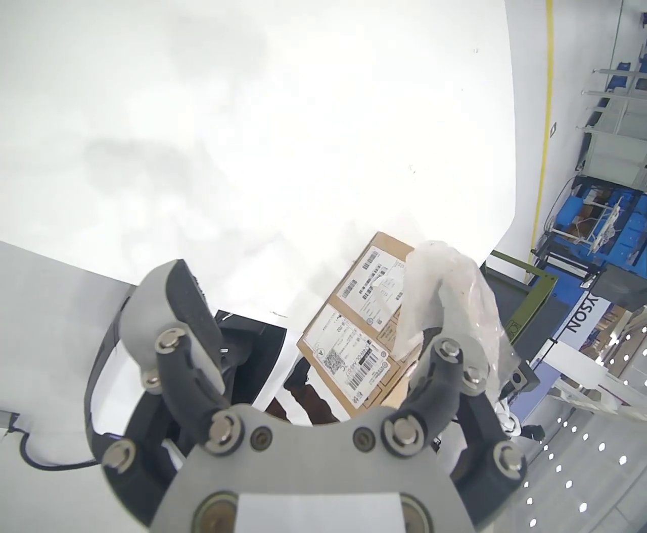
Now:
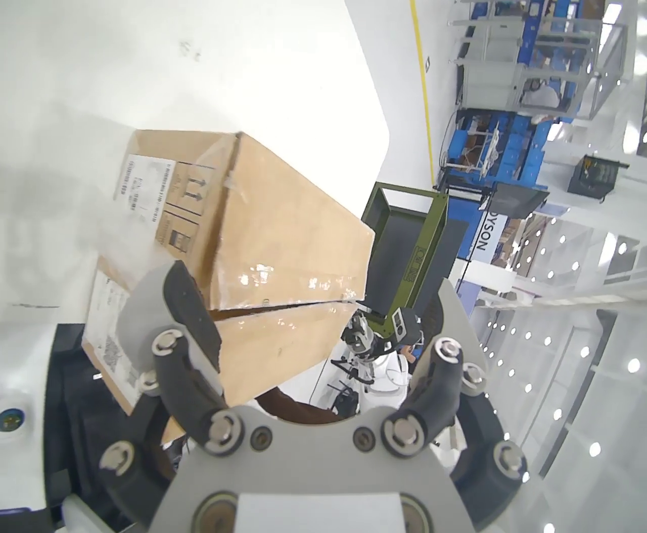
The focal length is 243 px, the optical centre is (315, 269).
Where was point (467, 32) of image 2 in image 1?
[600, 102]
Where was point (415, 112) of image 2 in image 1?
[530, 173]
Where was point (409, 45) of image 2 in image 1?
[539, 111]
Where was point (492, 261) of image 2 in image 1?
[582, 348]
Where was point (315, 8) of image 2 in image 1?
[494, 128]
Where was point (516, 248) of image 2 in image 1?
[614, 340]
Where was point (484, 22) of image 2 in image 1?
[621, 96]
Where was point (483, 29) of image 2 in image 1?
[620, 102]
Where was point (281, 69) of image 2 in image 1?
[457, 174]
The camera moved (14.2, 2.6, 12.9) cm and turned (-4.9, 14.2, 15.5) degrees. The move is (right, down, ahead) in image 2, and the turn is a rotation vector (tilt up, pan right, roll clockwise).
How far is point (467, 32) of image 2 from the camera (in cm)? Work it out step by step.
Match in image 1: (600, 102)
Lens distortion: too large to triangulate
Estimated depth: about 309.3 cm
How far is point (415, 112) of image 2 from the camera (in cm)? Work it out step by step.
Match in image 1: (530, 173)
Lens distortion: too large to triangulate
Estimated depth: about 255.7 cm
